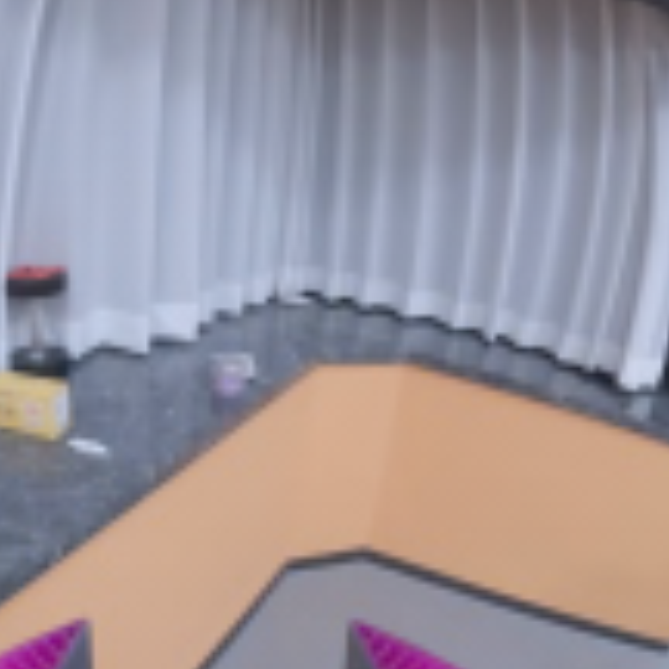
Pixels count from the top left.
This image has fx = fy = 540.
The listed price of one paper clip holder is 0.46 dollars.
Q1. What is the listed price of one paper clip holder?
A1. The listed price of one paper clip holder is 0.46 dollars.

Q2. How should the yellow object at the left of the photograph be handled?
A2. It should be grasped gently by its opposite sides so that it is not crushed.

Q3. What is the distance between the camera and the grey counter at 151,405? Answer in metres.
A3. 1.12 m

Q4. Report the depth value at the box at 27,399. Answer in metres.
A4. 0.90 m

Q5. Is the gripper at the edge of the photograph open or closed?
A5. The gripper is open, as its two fingers are held apart.

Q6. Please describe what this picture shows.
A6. The picture shows a dark grey speckled surface holding a few small objects in front of pale curtains, with an orange-tan band below it and magenta gripper fingers at the bottom edge.

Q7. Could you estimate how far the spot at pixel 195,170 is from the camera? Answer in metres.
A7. 1.37 m

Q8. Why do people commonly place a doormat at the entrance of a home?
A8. People place a doormat at the entrance so that dirt and moisture can be wiped from shoes.

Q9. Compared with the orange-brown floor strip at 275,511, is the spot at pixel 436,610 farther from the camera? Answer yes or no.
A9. Yes

